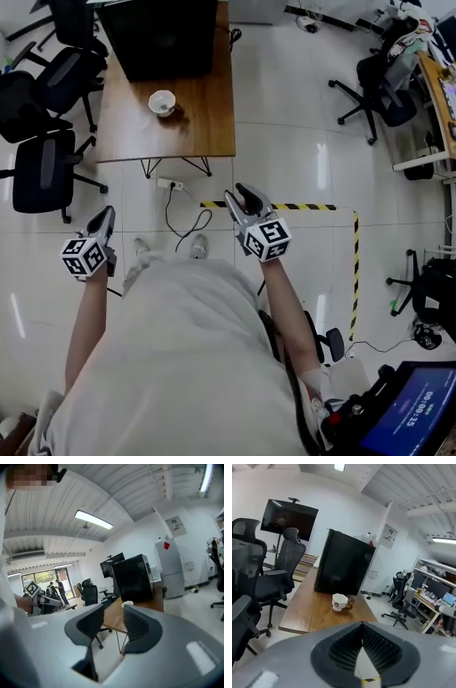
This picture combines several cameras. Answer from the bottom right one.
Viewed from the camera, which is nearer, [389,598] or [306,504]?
[306,504]

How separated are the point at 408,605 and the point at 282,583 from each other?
2043 mm

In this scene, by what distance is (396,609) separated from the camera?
7.415ft

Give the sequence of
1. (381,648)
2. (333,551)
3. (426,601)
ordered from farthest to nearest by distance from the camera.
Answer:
(426,601)
(333,551)
(381,648)

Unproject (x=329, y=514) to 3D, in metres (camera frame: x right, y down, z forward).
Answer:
(-0.386, -1.501, 1.981)

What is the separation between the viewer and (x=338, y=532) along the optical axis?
59.2 centimetres

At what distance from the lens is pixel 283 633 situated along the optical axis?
88.0 centimetres

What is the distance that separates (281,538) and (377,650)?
2.775 m

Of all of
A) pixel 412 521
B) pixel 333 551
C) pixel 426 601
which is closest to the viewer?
pixel 333 551

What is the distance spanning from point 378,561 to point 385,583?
815 mm

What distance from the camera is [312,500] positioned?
5.927ft

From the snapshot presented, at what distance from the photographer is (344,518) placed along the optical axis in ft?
6.733

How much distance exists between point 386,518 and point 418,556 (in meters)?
2.080

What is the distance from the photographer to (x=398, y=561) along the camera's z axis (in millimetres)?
2524

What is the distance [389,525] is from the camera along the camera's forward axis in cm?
208.4

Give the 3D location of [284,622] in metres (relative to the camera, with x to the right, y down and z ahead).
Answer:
(-0.285, 0.212, 0.366)

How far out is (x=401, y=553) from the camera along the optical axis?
2441 mm

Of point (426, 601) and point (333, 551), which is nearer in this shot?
point (333, 551)

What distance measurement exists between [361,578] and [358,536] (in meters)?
1.500

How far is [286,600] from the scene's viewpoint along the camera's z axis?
144.8 centimetres

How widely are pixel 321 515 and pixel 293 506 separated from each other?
2.255ft

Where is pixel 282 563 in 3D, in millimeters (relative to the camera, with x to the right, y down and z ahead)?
(-853, -173, 1148)

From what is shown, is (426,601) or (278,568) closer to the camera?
(278,568)
